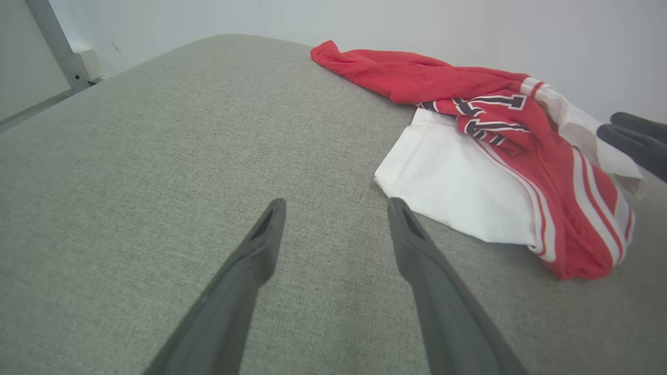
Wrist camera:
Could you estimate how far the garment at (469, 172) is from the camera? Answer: 20.8 centimetres
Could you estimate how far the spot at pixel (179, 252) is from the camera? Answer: 15.2 centimetres
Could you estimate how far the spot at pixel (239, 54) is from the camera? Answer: 34.0 centimetres
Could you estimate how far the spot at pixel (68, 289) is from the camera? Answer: 13.5 centimetres
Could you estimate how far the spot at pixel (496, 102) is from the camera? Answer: 22.3 centimetres
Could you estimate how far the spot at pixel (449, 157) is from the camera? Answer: 21.6 centimetres
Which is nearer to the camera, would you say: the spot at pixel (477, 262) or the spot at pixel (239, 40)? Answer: the spot at pixel (477, 262)
